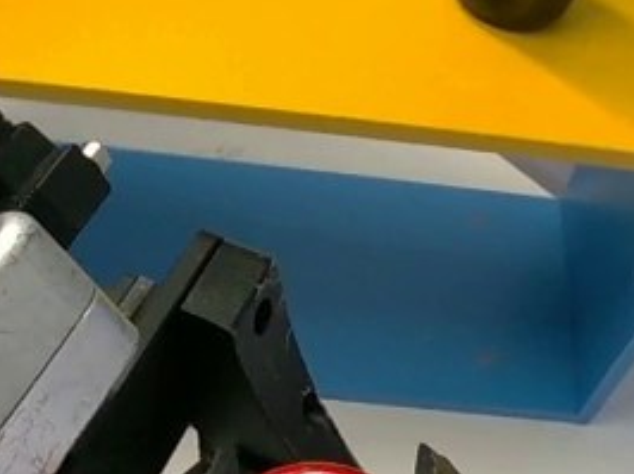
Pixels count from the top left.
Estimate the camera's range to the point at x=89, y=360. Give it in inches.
~4.7 in
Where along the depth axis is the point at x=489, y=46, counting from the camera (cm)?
~47.6 cm
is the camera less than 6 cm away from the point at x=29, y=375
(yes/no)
no
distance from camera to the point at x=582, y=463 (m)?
~0.640 m
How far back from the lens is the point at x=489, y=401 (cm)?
~65.6 cm
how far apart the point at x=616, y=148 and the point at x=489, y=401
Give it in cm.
~26.6 cm
